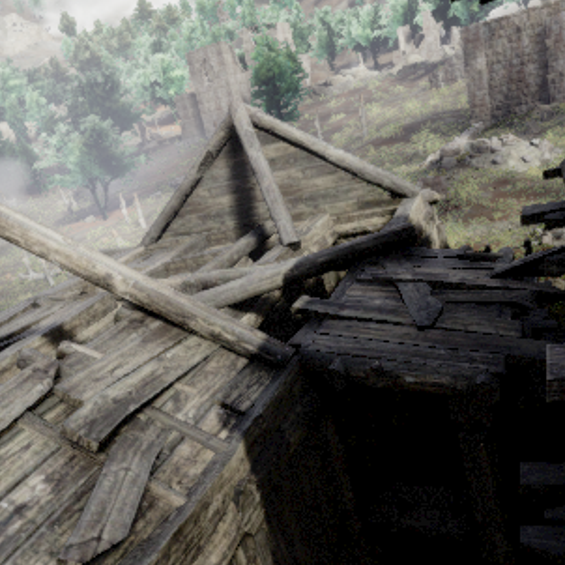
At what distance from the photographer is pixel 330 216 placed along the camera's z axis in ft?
55.3

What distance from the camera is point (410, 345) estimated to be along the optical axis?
8097mm

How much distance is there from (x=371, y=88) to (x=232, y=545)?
252 feet

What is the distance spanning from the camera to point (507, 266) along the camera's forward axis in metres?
10.1

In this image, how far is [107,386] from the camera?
654cm

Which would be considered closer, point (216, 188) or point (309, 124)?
point (216, 188)

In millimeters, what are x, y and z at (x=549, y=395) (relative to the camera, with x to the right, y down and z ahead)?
(1419, 611, 3117)

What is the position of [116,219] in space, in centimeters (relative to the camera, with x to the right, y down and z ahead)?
(-1663, -588, 6210)

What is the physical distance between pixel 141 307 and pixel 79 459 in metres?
3.09

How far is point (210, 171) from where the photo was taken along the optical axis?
1783 cm

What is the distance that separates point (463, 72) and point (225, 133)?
53093mm

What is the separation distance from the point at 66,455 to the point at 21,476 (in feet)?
1.53

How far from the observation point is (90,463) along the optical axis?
18.8 ft

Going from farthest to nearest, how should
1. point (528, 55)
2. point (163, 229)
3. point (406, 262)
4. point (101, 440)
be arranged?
point (528, 55)
point (163, 229)
point (406, 262)
point (101, 440)

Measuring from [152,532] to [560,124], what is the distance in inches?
1471

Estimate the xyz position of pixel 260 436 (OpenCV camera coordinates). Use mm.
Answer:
(-252, 1815, 6782)

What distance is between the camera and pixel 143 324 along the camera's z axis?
8129 millimetres

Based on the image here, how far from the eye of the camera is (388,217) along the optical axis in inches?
644

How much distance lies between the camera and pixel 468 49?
42.4m

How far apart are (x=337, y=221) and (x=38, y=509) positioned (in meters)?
12.9

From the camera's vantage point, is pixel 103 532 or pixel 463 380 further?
pixel 463 380

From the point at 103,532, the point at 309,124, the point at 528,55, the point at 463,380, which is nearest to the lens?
the point at 103,532

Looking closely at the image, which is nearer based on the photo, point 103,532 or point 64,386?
point 103,532
